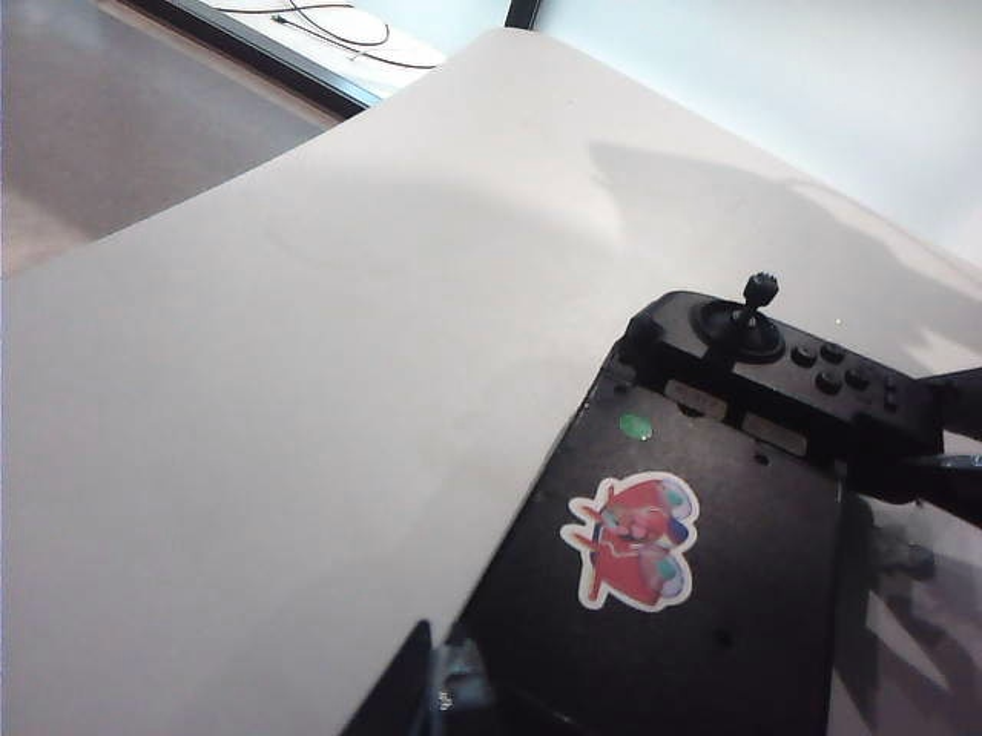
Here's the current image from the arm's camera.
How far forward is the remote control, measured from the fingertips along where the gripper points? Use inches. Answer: 2.1 inches
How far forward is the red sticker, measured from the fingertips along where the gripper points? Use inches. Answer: 2.8 inches
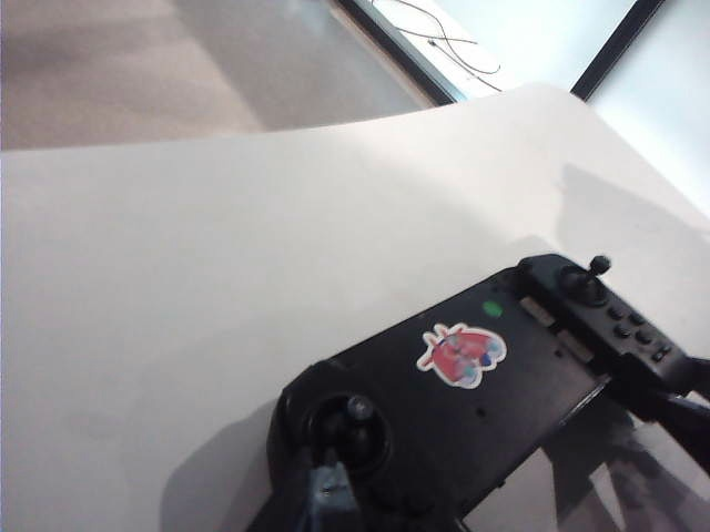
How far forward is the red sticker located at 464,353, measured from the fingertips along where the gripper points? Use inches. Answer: 5.1 inches
